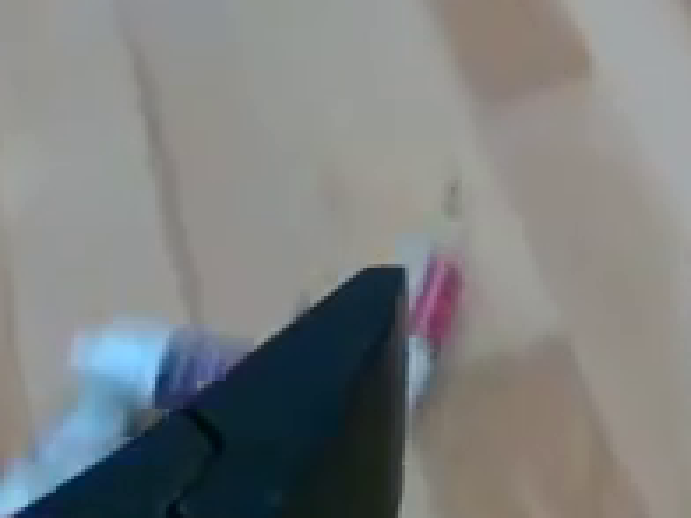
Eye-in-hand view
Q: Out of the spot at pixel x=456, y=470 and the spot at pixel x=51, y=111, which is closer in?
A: The spot at pixel x=456, y=470.
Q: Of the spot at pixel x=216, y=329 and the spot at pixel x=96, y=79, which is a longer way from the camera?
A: The spot at pixel x=96, y=79.
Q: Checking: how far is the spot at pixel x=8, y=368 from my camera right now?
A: 30.7cm.
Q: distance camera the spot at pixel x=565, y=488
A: 27.5cm.
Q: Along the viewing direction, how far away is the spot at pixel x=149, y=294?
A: 31.3cm.
